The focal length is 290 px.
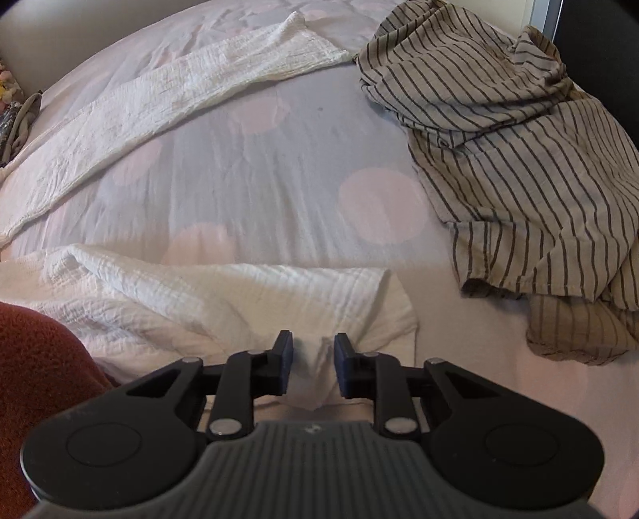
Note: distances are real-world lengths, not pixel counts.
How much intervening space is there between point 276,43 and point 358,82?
200mm

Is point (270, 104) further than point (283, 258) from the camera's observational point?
Yes

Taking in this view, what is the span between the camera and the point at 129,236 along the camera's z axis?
0.245 metres

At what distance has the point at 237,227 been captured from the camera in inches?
9.09

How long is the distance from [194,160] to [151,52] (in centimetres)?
55.2

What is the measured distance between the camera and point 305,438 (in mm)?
53

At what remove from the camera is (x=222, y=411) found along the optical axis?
0.062 m

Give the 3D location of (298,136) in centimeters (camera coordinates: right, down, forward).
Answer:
(-1.5, -13.0, 27.2)

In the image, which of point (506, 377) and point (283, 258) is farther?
point (283, 258)

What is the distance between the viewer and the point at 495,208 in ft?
0.619

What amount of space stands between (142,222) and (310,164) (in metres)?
0.168

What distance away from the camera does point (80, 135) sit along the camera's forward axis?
372 millimetres

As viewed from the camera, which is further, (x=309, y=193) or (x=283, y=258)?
(x=309, y=193)

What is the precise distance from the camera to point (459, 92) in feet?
0.652

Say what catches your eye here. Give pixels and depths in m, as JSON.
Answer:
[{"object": "bedsheet", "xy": [280, 180], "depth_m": 0.247}, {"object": "striped beige shirt", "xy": [519, 160], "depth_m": 0.185}]

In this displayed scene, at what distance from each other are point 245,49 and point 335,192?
0.372 metres

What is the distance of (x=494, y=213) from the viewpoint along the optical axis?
187 mm

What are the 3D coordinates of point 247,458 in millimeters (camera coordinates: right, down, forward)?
(-12, 35, 46)
